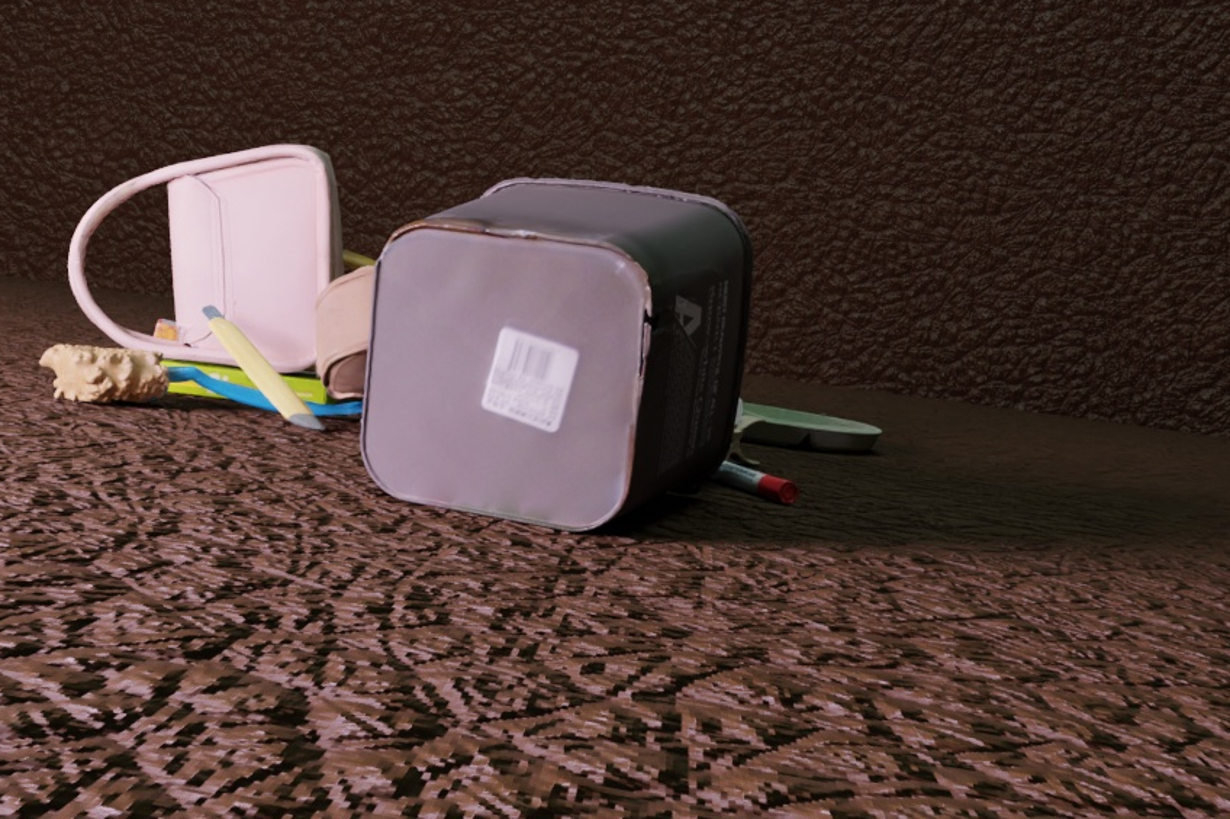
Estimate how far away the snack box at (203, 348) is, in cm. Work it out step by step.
Edge pixels: (153, 330), (315, 348)
True size across the view ≈ 16.3 cm
Size in the image = sqrt((315 - 153)^2 + (348 - 330)^2) = 163 px
Focal length ≈ 1330 px
Distance from the camera = focal length * true size / size in the image = 1330 * 16.3 / 163 = 133.0 cm
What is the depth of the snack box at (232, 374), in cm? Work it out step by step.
Edge pixels: (169, 380), (326, 393)
True size across the view ≈ 13.6 cm
Size in the image = sqrt((326 - 169)^2 + (393 - 380)^2) = 158 px
Distance from the camera = focal length * true size / size in the image = 1330 * 13.6 / 158 = 114.5 cm
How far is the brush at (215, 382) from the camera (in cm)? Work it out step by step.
Edge pixels: (54, 378), (360, 402)
True size across the view ≈ 23.5 cm
Size in the image = sqrt((360 - 54)^2 + (402 - 378)^2) = 307 px
Distance from the camera = focal length * true size / size in the image = 1330 * 23.5 / 307 = 101.8 cm
